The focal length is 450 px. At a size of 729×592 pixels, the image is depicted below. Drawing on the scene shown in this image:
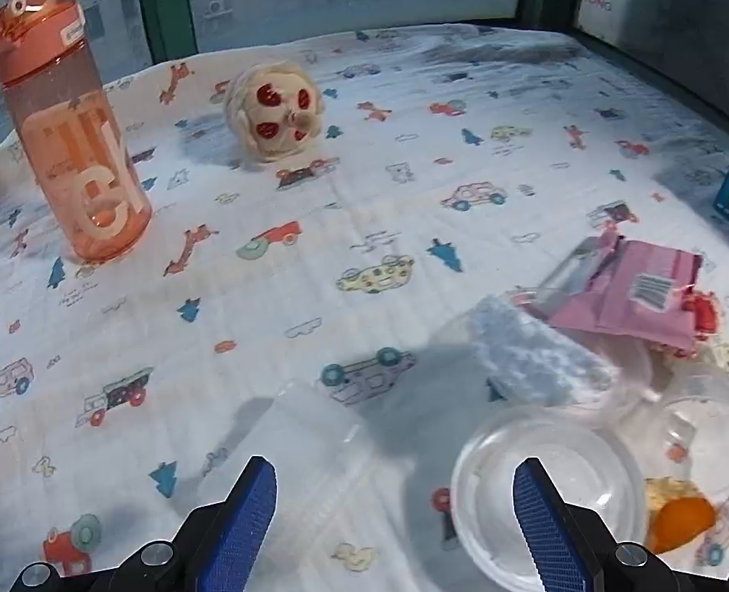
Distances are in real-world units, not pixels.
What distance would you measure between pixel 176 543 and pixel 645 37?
3.852 feet

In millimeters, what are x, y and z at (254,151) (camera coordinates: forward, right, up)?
(356, -93, 123)

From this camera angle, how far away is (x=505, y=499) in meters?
0.181

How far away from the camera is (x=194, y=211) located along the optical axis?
1.086 ft

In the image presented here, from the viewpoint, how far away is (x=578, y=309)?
217 mm

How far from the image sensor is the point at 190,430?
0.698 ft

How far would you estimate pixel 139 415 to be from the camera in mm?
219

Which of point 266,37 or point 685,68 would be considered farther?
point 685,68

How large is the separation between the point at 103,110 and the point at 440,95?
342 mm

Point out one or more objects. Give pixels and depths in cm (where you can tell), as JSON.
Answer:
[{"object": "small round toy", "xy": [273, 113], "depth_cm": 32.6}, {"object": "tipped clear cup", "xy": [704, 427]}, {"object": "pink wrapper", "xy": [638, 297], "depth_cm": 20.1}, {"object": "orange peel scrap", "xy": [678, 521], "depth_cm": 14.6}, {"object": "white folded wad", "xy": [537, 355], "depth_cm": 15.4}, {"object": "flat clear plastic box", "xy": [320, 456]}]

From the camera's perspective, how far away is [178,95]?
44.1 centimetres

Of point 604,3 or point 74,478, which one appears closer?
point 74,478

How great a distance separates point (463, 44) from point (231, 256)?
0.469 m

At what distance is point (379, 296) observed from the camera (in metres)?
0.266

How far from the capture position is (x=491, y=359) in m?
0.166

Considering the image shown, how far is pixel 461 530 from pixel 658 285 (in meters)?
0.165

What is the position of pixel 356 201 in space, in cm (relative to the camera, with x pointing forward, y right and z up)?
(32.6, -0.6, 7.0)

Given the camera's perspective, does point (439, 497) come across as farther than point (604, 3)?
No
